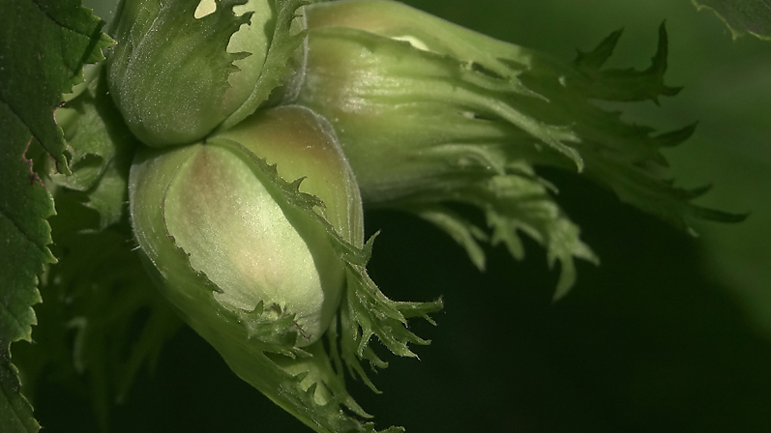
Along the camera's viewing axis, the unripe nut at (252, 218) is 0.131 metres out.
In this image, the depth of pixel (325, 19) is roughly 0.146 metres.
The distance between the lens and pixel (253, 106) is 0.135 metres.
